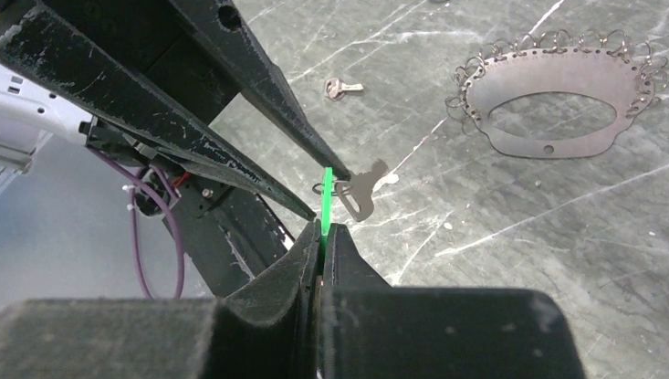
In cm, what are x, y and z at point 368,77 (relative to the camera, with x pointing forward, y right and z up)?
(47.8, 4.1, 13.6)

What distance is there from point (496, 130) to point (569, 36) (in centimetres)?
12.4

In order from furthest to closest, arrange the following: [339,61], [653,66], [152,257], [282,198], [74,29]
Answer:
[152,257] > [339,61] > [653,66] > [282,198] > [74,29]

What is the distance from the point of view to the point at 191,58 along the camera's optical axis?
165mm

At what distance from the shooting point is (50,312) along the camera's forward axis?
3.4cm

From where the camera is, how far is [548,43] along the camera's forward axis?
0.404 metres

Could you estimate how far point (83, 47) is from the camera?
125mm

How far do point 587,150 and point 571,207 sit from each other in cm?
5.7

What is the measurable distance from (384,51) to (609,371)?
391mm

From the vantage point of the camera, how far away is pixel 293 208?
178 millimetres

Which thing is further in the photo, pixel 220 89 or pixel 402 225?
pixel 402 225

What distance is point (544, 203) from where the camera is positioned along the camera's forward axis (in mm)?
371

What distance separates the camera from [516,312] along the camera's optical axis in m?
0.033

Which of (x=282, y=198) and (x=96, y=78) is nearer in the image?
(x=96, y=78)

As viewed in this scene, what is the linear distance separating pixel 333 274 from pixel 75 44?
10.8 centimetres

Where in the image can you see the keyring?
(558, 100)

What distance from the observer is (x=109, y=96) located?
0.442 ft

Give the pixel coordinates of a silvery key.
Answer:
(364, 186)

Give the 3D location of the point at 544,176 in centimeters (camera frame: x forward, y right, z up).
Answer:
(37.6, 20.3, 1.2)
